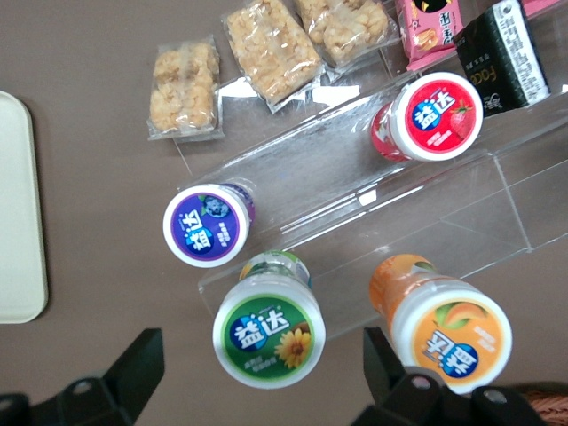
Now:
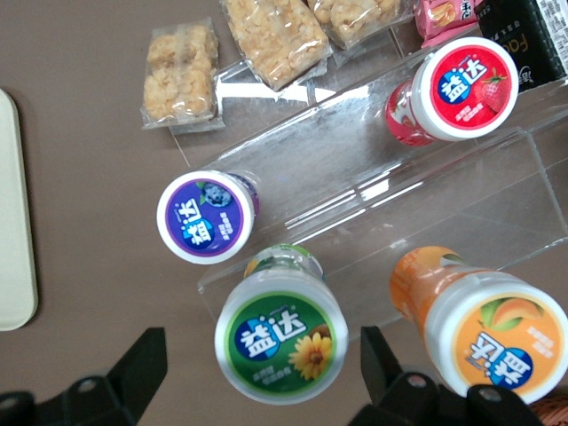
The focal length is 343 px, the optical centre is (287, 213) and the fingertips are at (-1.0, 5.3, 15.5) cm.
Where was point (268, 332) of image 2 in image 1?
[257, 328]
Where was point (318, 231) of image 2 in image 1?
[308, 237]
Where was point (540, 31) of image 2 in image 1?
[506, 65]
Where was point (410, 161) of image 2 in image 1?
[392, 176]
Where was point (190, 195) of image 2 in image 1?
[192, 207]
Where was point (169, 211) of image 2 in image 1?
[174, 220]
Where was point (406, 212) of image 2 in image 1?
[386, 223]
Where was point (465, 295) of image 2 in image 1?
[423, 299]
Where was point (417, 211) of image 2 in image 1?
[396, 222]
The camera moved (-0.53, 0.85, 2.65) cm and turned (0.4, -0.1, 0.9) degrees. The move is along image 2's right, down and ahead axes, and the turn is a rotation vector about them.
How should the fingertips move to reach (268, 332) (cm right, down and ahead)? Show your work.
In image 1: (257, 328)
Lens distortion: small
Without the rotation = (257, 328) rotated by (-0.4, 0.1, -0.9) degrees = (259, 331)
Disparity in x = 259 − 268 = -9 px, too small to triangulate
Estimated depth ≈ 13.6 cm
Right of the camera = (x − centre x) × depth ÷ focal length = (268 − 287) × 13.6 ÷ 343 = -0.8 cm
Down from the camera = (y − centre y) × depth ÷ focal length = (332 − 213) × 13.6 ÷ 343 = 4.7 cm
Offset = (right, down, depth) − fingertips = (-0.8, 4.7, 13.6) − (-1.0, 5.3, 15.5) = (0.2, -0.6, -1.9) cm
Between the fingers? yes
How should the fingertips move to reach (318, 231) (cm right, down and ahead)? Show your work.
In image 1: (308, 237)
Lens distortion: small
Without the rotation = (308, 237) rotated by (-0.4, 0.1, -0.9) degrees = (309, 239)
Disparity in x = 309 − 318 = -9 px, too small to triangulate
Estimated depth ≈ 22.4 cm
Right of the camera = (x − centre x) × depth ÷ focal length = (318 − 287) × 22.4 ÷ 343 = 2.0 cm
Down from the camera = (y − centre y) × depth ÷ focal length = (231 − 213) × 22.4 ÷ 343 = 1.2 cm
Offset = (right, down, depth) − fingertips = (2.0, 1.2, 22.4) − (-1.0, 5.3, 15.5) = (3.0, -4.1, 6.9) cm
Between the fingers? no
